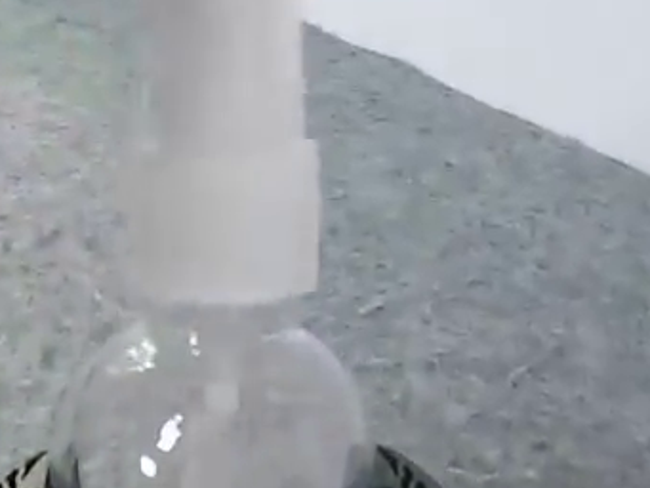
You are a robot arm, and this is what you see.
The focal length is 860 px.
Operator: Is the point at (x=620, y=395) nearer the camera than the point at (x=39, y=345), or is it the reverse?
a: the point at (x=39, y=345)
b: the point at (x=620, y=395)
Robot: a
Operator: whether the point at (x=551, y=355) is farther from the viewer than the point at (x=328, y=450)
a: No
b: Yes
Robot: b
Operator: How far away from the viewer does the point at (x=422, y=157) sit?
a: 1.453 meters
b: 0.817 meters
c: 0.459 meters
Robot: c
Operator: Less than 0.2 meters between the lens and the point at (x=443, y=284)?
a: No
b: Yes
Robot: a
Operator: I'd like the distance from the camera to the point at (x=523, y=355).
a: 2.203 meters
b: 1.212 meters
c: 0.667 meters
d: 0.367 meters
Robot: d
